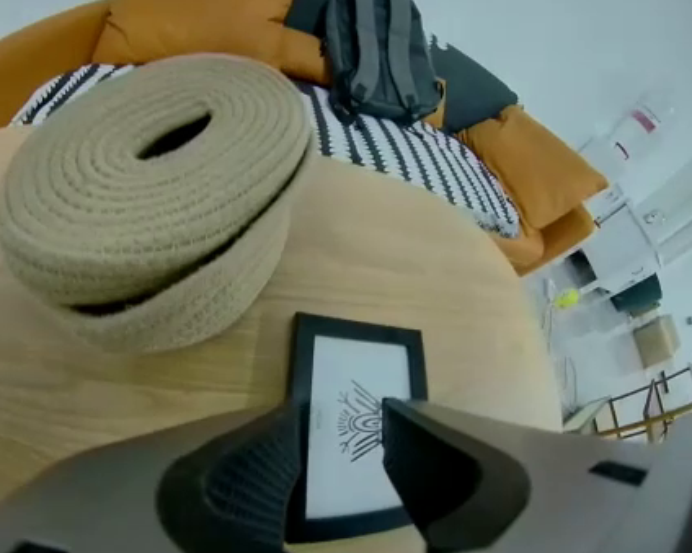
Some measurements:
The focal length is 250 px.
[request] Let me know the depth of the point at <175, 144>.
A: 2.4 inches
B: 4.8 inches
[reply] B
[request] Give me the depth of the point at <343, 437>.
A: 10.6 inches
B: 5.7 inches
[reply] B
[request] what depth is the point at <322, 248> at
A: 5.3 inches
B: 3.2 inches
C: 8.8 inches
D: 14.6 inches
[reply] C
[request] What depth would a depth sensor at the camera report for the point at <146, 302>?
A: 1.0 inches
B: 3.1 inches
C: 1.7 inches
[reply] B
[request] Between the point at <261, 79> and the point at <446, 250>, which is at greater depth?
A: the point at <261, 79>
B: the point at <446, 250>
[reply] B
